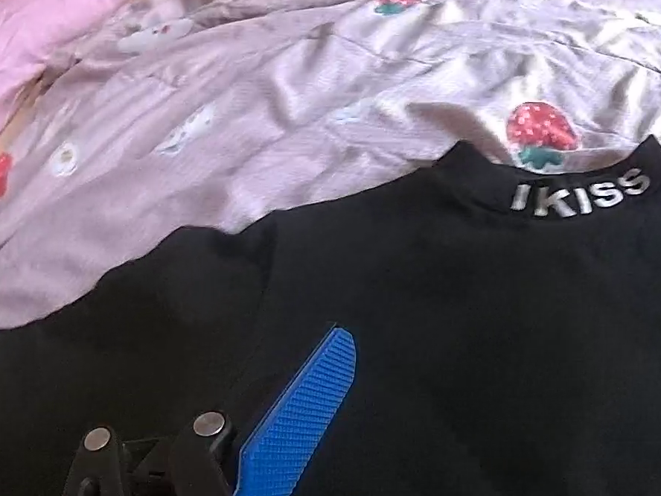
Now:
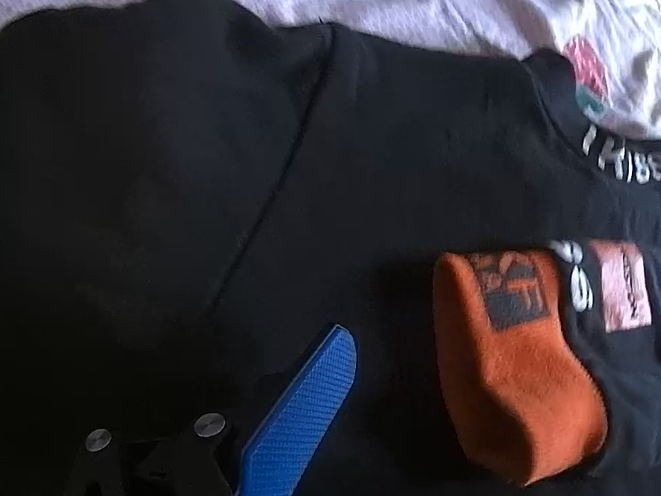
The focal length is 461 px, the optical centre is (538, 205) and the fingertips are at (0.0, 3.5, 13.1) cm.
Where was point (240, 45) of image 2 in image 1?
[218, 251]
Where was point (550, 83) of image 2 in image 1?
[464, 169]
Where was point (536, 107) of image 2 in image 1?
[452, 196]
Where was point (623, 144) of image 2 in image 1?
[563, 184]
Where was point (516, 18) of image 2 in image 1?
[449, 126]
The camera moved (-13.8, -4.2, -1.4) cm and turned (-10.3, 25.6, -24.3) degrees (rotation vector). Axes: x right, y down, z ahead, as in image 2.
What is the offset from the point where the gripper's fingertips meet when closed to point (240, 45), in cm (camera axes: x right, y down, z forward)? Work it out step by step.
In image 1: (218, 251)
Lens distortion: too large to triangulate
Estimated depth ≈ 12.2 cm
Right of the camera ≈ -9.8 cm
Down from the camera ≈ -5.3 cm
From the fingertips = (right, down, depth) − fingertips = (-9.8, -5.3, 12.2) − (0.0, 3.5, 13.1) = (-9.8, -8.8, -0.9) cm
Between the fingers? no
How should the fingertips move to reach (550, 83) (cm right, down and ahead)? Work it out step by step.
In image 1: (464, 169)
Lens distortion: small
Corrected for the turn = (464, 169) rotated by (10.3, -25.6, 24.3) degrees = (266, -15)
Disparity in x = 266 − 550 = -284 px
Pixels from centre = 266 − 538 = -272 px
Depth = (focal length × move right − pixels from centre × move ahead) ÷ disparity = (461 × (-13.8) − (-272) × (-1.4)) ÷ (-284) = (-6361.8 − 380.8) ÷ (-284) = -6742.6 ÷ (-284) = 23.7 cm
Right of the camera ≈ 0.7 cm
Down from the camera ≈ -6.4 cm
From the fingertips = (right, down, depth) − fingertips = (0.7, -6.4, 23.7) − (0.0, 3.5, 13.1) = (0.7, -9.9, 10.6) cm
Between the fingers? no
